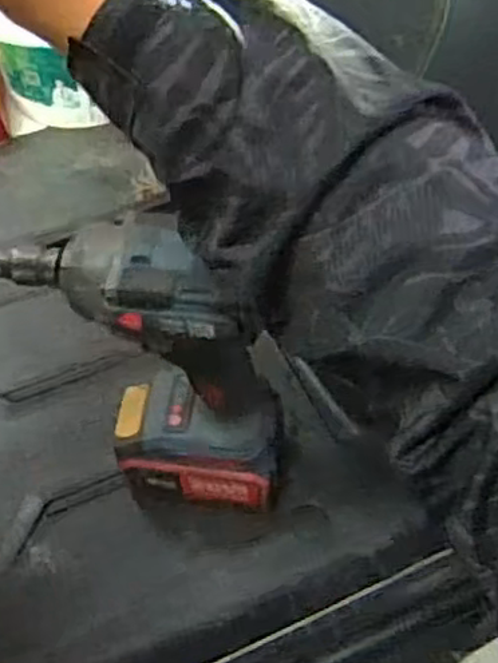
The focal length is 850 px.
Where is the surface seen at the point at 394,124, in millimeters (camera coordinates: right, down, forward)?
(56, -79, 328)

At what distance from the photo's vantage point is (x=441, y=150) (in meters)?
0.330

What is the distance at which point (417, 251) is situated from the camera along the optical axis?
326mm

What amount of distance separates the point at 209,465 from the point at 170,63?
342 mm

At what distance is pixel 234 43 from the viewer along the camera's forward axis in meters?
0.316

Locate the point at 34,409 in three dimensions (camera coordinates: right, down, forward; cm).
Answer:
(-17.9, 6.5, 70.9)

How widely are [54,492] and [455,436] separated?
0.410 m

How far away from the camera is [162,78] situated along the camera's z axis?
0.320 m

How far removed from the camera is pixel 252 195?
32.4 cm

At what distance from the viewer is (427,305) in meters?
0.327

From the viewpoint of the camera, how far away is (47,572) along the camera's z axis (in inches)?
24.64

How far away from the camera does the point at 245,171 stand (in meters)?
0.322

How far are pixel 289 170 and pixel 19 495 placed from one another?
43.7 cm

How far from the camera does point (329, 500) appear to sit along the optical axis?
0.655 m

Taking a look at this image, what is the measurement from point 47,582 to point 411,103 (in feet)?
1.476

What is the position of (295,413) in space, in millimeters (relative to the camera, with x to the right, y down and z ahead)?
(37, 66, 688)

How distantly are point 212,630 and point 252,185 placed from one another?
0.409 m
